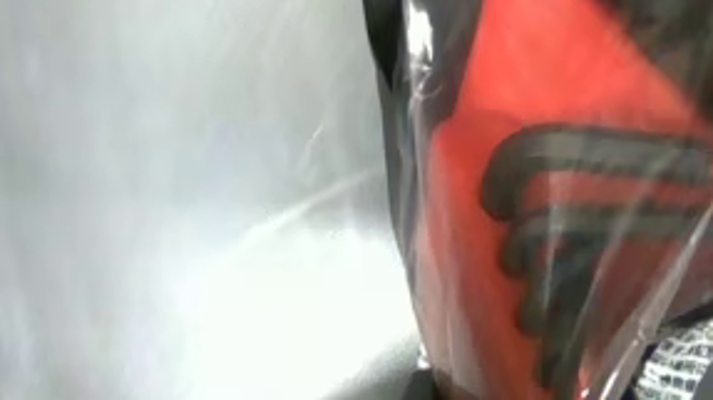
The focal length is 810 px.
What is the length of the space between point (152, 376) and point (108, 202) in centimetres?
2.8

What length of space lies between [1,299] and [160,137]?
0.036 meters

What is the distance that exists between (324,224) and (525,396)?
0.151 ft

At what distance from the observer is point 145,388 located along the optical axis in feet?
0.430

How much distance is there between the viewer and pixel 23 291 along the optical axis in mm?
128

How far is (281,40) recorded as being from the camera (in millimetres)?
105

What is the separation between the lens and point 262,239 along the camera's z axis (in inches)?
4.60

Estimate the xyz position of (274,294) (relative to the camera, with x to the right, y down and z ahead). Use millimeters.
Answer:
(-11, 13, 120)

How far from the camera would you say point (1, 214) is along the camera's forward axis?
12.3 centimetres

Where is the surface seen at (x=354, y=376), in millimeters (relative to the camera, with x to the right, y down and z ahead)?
(0, 26, 123)

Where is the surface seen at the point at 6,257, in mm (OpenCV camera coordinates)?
(-48, 7, 126)

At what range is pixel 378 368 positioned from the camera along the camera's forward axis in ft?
0.400

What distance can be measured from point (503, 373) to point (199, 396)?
0.065 meters

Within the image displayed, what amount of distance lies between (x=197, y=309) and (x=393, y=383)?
3.0cm

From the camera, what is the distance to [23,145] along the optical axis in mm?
118

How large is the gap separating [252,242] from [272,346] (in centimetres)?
1.7

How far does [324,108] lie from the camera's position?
10.7cm

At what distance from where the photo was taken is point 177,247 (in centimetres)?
12.0
